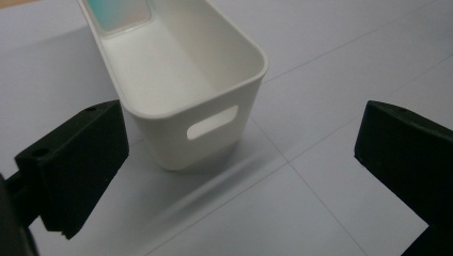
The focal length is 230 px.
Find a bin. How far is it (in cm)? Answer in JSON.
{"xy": [176, 80], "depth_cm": 26.5}
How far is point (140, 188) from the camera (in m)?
0.199
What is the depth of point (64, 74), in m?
0.263
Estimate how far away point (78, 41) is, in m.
0.295
